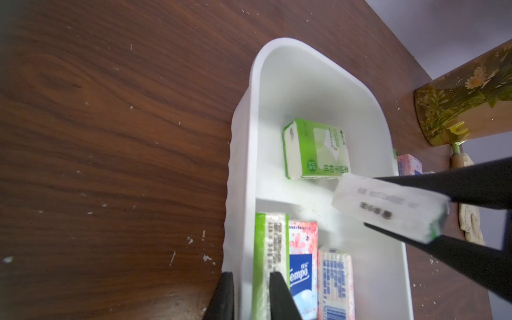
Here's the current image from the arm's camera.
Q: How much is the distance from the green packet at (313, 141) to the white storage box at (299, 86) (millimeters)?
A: The white storage box at (299, 86) lies at a distance from the green packet at (313, 141) of about 52 millimeters.
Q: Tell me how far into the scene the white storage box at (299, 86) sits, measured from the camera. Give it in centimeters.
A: The white storage box at (299, 86) has a depth from the camera of 17.3 centimeters.
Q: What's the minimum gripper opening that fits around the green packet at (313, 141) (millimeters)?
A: The physical width of the green packet at (313, 141) comes out to 69 millimeters.
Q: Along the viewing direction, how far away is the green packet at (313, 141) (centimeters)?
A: In camera coordinates, the green packet at (313, 141) has a depth of 17.4 centimeters.
